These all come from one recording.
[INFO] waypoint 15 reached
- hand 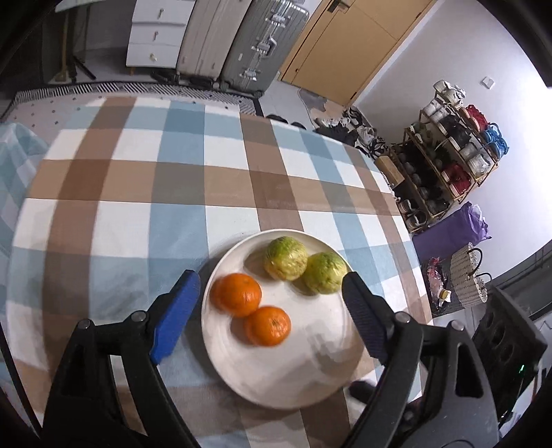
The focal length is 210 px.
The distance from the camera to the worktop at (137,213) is 20.0 centimeters.
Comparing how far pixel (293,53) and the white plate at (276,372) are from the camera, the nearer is the white plate at (276,372).
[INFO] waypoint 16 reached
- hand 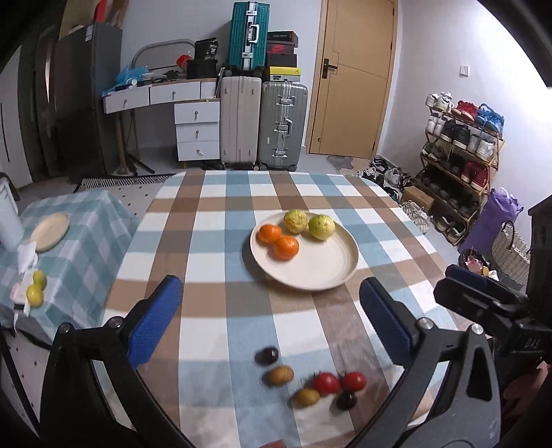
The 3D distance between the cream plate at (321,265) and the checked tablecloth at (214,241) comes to 20.3 centimeters.
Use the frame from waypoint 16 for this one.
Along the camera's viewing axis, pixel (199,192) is 53.3 centimeters out.
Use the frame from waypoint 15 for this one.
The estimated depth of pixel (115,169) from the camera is 20.9 centimeters.
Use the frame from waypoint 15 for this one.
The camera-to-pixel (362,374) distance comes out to 20.7 centimeters.
